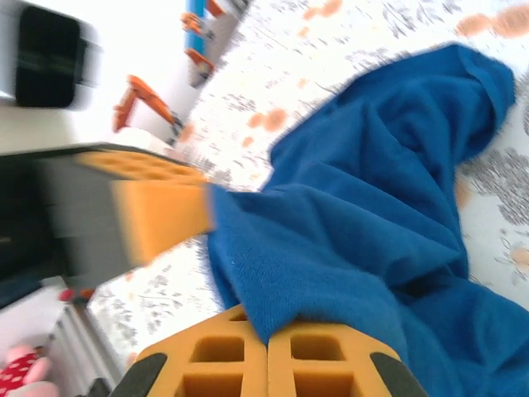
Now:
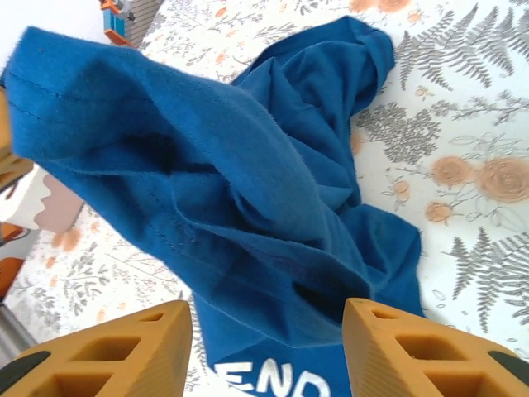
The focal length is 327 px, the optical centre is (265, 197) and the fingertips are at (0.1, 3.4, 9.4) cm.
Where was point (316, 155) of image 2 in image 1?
[418, 217]
